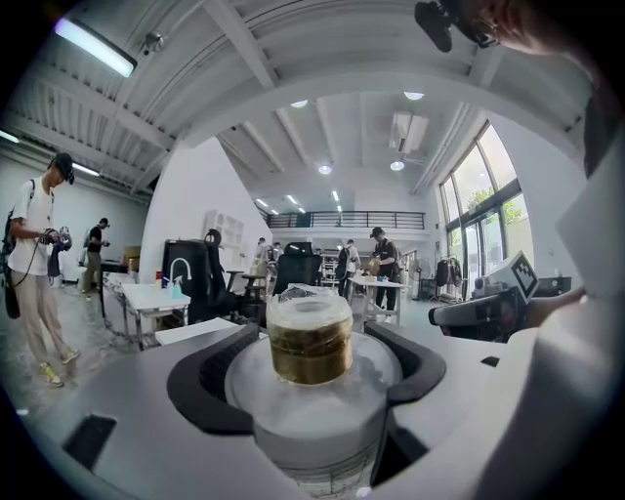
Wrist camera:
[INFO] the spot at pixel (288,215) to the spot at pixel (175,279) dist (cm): 642
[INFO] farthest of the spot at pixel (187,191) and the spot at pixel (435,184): spot at pixel (435,184)
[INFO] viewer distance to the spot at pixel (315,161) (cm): 673
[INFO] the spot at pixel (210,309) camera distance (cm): 123
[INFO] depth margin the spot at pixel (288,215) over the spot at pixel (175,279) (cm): 610
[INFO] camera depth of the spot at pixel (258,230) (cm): 463
